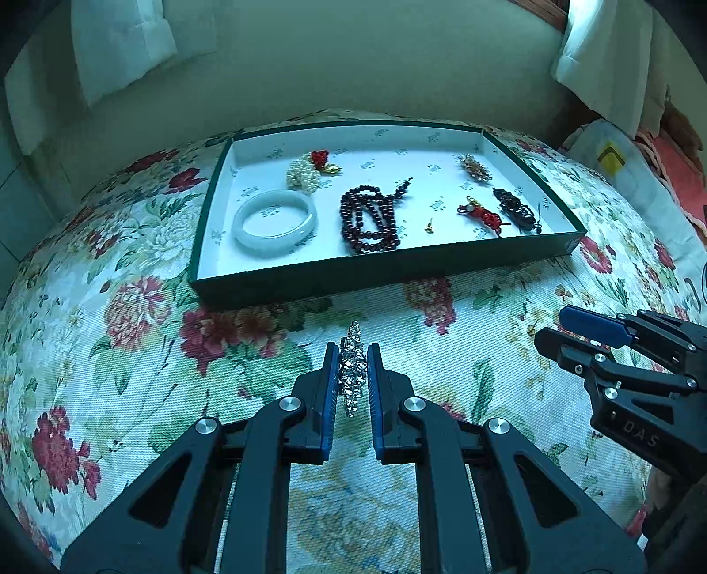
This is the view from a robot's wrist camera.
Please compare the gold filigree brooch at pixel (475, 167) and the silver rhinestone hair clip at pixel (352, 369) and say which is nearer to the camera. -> The silver rhinestone hair clip.
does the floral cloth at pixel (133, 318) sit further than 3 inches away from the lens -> Yes.
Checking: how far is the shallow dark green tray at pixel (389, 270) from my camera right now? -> 6.6 inches.
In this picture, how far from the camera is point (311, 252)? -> 7.7 inches.
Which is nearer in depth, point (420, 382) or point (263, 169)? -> Point (420, 382).
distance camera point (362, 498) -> 4.2 inches.
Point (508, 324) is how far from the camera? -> 6.6 inches.
